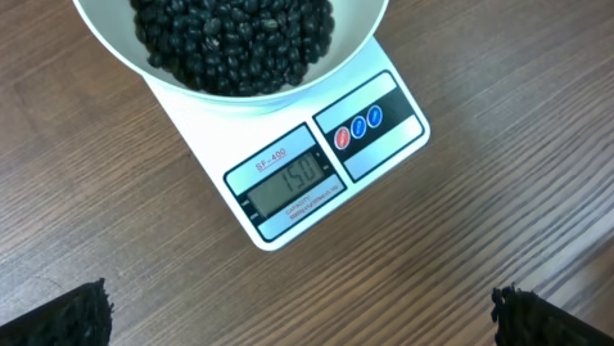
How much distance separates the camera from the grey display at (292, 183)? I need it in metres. 0.284 metres
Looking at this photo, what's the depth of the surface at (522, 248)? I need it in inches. 12.7 inches
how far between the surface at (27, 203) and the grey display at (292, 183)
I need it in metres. 0.175 metres
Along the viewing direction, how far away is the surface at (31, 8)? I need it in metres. 0.289 metres
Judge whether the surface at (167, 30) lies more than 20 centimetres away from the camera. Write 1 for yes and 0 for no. 1
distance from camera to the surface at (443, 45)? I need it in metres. 0.331 metres
